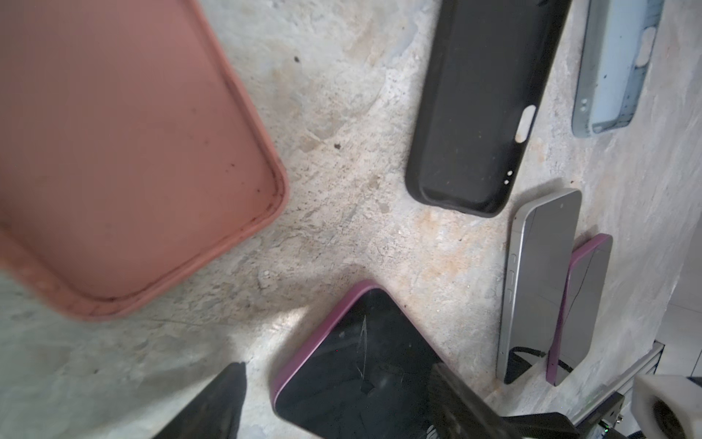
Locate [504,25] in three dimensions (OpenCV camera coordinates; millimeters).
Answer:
(83, -97, 122)

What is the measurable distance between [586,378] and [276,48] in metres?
0.487

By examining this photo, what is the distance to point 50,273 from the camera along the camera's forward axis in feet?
0.232

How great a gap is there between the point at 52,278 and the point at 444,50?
16.2cm

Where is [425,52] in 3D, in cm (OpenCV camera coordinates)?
(3.9, -7.7, 11.0)

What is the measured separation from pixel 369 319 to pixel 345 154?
0.073 m

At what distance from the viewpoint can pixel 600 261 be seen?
0.226 meters

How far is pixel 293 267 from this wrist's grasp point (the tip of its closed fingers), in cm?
4.3

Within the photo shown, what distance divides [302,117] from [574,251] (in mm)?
257

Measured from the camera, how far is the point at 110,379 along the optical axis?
0.084m

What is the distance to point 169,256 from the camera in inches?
3.29

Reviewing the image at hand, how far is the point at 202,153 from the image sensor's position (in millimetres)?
81

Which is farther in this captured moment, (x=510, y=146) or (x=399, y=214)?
(x=510, y=146)

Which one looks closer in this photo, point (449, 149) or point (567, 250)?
point (449, 149)

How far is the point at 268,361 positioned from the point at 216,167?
7.9cm

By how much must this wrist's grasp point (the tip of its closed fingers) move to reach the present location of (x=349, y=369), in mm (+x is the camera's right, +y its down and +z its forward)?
(6, 11, 27)

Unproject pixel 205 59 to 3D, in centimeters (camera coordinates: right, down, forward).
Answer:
(-4.1, -5.1, 7.6)

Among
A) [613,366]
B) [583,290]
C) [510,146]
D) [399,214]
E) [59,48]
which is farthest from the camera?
[613,366]

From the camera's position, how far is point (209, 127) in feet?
0.263

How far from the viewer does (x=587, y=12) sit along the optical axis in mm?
155

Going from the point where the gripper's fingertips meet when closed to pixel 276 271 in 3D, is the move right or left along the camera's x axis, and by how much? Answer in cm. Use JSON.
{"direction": "left", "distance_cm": 2.5}

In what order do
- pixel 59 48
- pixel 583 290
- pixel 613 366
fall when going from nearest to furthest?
pixel 59 48, pixel 583 290, pixel 613 366

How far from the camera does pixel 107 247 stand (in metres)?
0.076

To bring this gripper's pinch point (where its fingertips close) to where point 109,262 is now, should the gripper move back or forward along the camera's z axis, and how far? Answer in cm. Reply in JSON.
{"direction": "back", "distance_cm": 1.7}

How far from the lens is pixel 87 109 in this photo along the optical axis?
0.221 feet

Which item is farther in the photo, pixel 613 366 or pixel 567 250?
pixel 613 366

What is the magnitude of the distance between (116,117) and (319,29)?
7.1 centimetres
